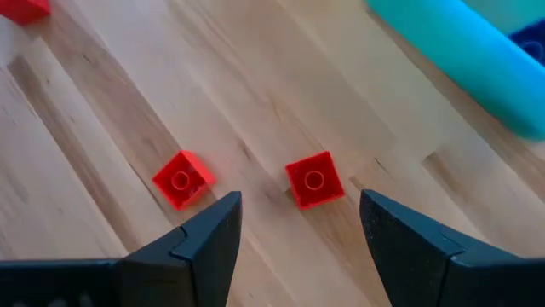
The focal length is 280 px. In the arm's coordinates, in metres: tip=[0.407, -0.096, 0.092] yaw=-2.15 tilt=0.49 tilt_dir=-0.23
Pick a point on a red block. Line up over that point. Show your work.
Red block: pixel (317, 187)
Going straight down, the gripper lands at: (315, 193)
Offset right in the image ≈ 0.002 m
Offset up in the image ≈ 0.004 m
Image right, in the arm's axes = (cos(yaw), sin(yaw)) = (cos(-2.15), sin(-2.15)) = (-0.547, -0.837)
Image up, in the arm's axes = (-sin(yaw), cos(yaw)) = (0.837, -0.547)
Move = offset right × image right + offset up × image up = 0.002 × (-0.547, -0.837) + 0.004 × (0.837, -0.547) = (0.002, -0.004) m
Goal = tip + move = (0.407, -0.096) + (0.002, -0.004) = (0.409, -0.100) m
Length of the move = √(0.002² + (-0.004)²) = 0.004 m
Already lined up (within 0.02 m)? 0.004 < 0.02, so yes
